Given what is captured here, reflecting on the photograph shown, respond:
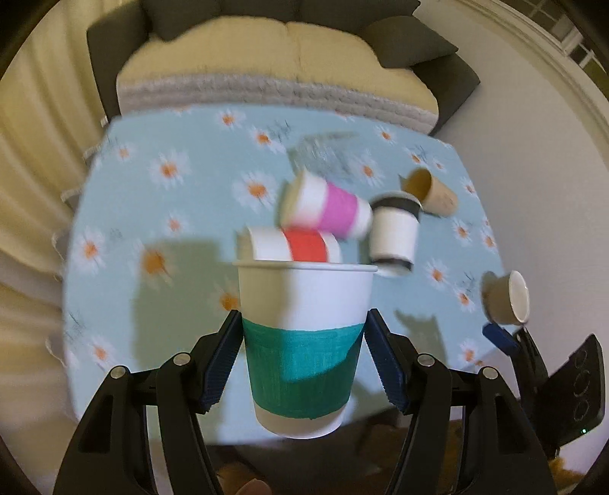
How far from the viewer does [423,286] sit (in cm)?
31.5

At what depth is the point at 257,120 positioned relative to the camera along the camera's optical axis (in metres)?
0.34

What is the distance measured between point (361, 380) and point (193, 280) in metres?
0.23

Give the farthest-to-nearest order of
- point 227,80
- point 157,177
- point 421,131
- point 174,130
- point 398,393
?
point 421,131
point 227,80
point 174,130
point 157,177
point 398,393

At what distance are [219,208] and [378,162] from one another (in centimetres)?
27.8

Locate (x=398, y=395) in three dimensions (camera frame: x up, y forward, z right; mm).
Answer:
(-49, 66, 32)

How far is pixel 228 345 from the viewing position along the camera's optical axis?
9.1cm

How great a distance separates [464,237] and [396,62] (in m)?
0.72

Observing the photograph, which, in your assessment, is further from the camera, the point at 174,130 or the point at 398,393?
the point at 174,130

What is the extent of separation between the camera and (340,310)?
0.301 ft

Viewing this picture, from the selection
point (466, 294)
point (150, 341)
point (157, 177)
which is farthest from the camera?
point (466, 294)

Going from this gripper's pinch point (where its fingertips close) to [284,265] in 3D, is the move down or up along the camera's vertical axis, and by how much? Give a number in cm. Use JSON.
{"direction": "up", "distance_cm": 3.1}

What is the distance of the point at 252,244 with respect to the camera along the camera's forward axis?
0.20 m

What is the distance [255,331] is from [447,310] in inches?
13.05

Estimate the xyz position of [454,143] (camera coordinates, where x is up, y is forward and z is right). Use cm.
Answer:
(45.9, 74.8, 61.2)

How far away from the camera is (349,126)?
0.39m

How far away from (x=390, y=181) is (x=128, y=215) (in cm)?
40.3

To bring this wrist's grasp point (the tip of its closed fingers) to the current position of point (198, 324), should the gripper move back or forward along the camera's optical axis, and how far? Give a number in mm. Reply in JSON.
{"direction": "forward", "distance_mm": 95}

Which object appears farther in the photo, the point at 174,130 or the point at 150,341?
the point at 174,130

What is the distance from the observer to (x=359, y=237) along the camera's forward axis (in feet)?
0.91

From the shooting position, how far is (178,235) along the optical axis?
0.25m

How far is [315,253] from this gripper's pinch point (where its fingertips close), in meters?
0.10

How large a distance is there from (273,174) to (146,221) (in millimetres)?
182

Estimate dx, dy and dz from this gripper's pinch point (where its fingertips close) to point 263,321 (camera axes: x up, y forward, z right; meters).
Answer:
(0.007, -0.038, -0.017)

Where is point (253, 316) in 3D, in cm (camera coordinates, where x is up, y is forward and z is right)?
(-2.6, 9.6, -2.3)

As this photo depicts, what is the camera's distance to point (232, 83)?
0.52 meters

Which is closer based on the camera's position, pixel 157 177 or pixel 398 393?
pixel 398 393
